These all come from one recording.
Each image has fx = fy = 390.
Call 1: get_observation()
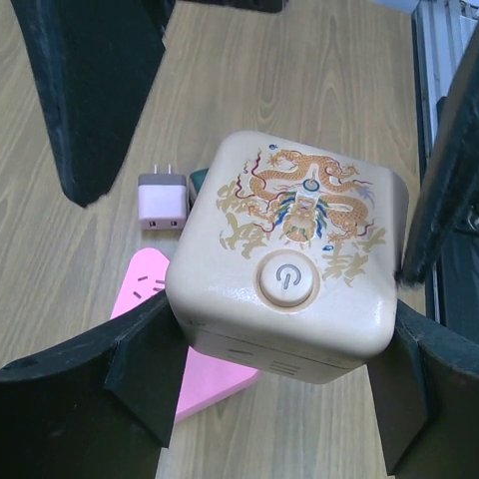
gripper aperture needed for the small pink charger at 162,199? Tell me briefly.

Just about 4.1 centimeters.

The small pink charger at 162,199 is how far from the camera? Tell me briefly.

33.5 centimeters from the camera.

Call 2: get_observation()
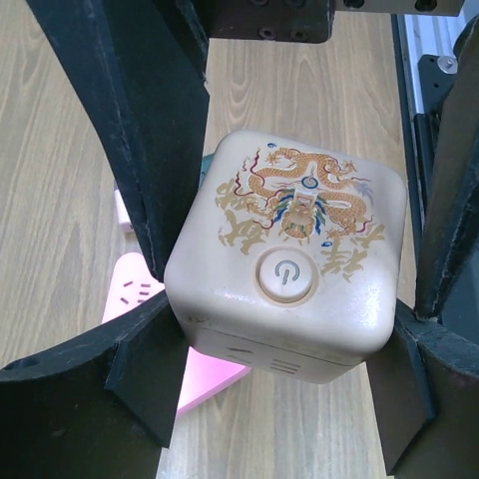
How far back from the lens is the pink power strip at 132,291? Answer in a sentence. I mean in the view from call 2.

It's roughly 30.1 centimeters from the lens.

